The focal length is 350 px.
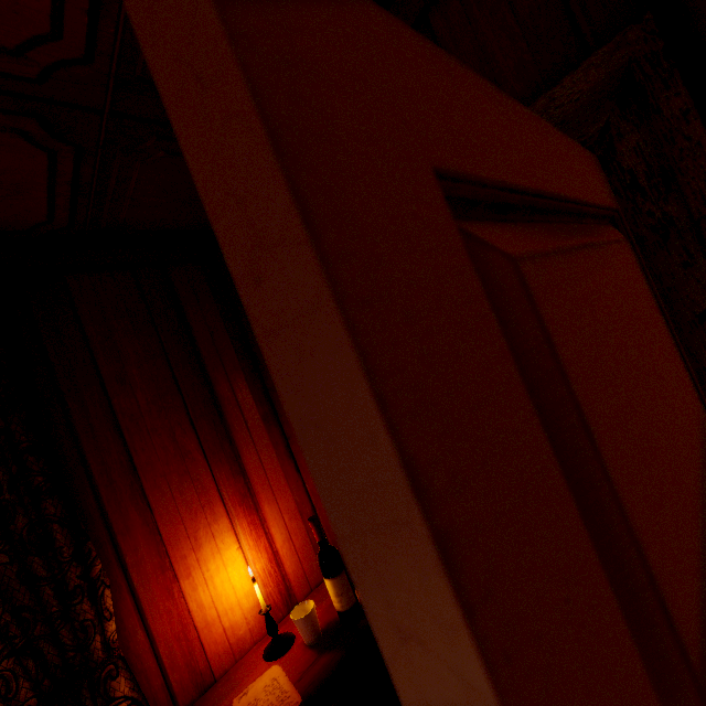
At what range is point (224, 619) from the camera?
165 centimetres

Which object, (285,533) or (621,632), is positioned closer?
(621,632)

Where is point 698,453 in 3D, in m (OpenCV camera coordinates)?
(0.56, 0.16, 0.57)

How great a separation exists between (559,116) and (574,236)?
57 cm

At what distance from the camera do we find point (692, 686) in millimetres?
282

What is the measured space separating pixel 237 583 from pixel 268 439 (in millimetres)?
704

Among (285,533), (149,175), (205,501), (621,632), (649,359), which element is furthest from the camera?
(285,533)

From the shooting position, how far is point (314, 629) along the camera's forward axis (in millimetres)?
1541

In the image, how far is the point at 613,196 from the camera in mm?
834

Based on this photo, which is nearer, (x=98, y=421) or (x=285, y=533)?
(x=98, y=421)

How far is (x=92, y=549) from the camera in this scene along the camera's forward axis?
52.3 inches

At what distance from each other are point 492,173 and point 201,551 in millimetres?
1934

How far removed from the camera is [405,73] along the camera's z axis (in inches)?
10.5

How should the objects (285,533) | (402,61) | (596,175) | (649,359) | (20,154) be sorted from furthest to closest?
(285,533) → (20,154) → (596,175) → (649,359) → (402,61)

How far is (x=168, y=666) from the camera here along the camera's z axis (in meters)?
1.47

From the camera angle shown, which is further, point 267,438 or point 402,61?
point 267,438

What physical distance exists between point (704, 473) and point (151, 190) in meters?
1.96

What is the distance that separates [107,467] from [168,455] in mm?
242

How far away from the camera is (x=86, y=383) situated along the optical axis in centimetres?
158

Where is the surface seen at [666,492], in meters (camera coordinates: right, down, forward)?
(0.35, 0.15, 0.39)

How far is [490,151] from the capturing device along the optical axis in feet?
1.12

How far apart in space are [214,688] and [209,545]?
0.55 meters

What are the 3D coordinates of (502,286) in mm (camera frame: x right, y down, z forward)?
(123, -55, 291)
